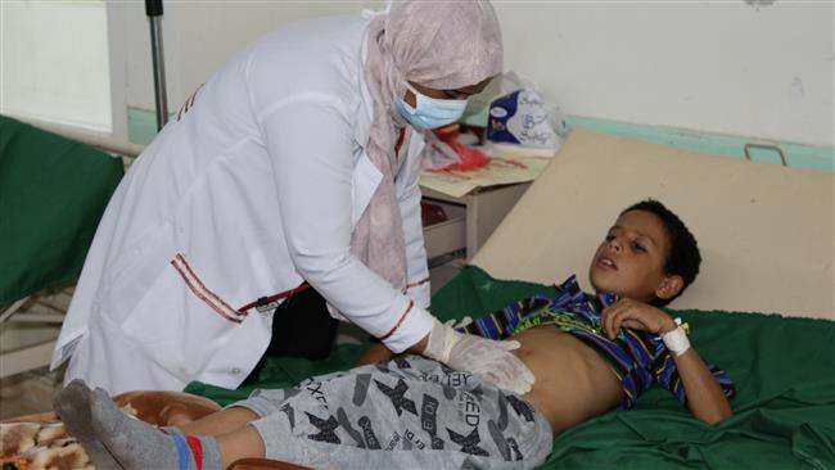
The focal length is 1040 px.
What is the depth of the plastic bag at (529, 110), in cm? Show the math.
Edge pixels: (512, 71), (512, 153)
Real size: about 25.5 cm
Size in the image = 153 - 71 = 82 px
Depth = focal length * real size / size in the image = 1040 * 25.5 / 82 = 323.4 cm
